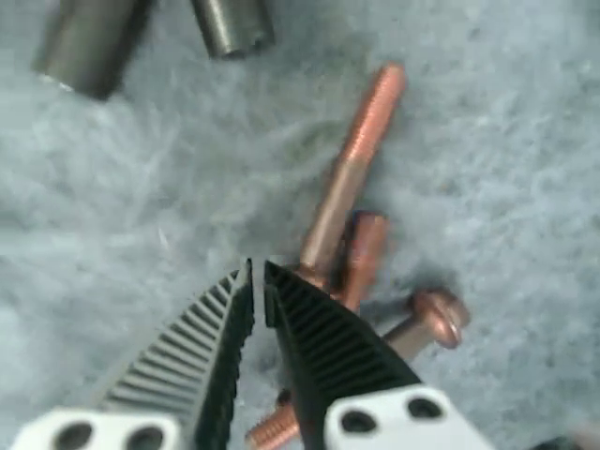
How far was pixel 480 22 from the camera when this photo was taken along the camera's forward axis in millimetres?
125

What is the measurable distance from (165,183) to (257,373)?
67 millimetres

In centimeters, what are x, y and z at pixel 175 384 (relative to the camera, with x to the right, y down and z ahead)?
(-2.4, 3.1, 8.4)

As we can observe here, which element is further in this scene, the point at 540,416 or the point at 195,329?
the point at 540,416

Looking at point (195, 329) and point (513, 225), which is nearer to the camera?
point (195, 329)

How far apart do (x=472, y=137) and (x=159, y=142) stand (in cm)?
9.4

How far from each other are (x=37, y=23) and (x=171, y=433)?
10.2 cm

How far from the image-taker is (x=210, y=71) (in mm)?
114

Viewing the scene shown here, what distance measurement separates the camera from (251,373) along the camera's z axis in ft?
0.45

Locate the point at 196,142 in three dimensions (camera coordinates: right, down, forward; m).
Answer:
(-0.028, -0.024, 0.117)

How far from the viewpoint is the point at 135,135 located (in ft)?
0.38

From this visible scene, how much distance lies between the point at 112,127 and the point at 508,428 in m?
0.17

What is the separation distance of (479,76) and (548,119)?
0.03m

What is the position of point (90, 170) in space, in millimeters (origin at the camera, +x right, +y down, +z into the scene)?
(-57, -16, 117)

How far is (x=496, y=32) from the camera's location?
4.97 inches

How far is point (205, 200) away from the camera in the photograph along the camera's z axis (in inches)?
4.75

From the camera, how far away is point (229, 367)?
0.10 metres

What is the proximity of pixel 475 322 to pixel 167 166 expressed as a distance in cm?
11.6

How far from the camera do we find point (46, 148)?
11.5cm

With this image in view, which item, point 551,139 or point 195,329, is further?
point 551,139

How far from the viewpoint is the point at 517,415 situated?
0.16 m
